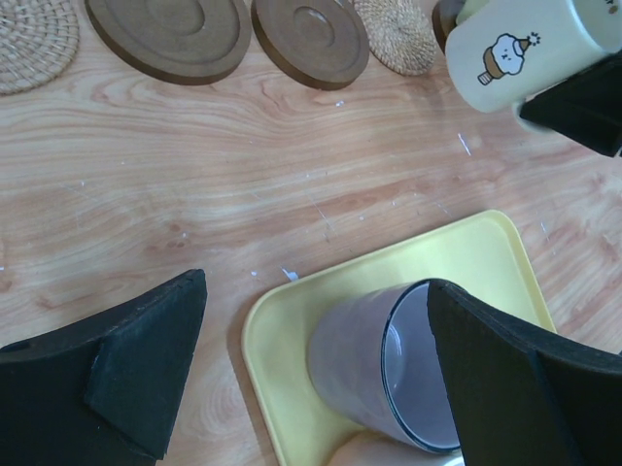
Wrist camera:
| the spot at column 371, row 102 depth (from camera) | 13.6 in. |
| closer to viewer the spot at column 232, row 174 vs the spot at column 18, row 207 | The spot at column 18, row 207. |
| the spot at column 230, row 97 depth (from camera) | 10.9 in. |
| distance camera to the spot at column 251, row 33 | 11.7 in. |
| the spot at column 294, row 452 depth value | 9.3 in. |
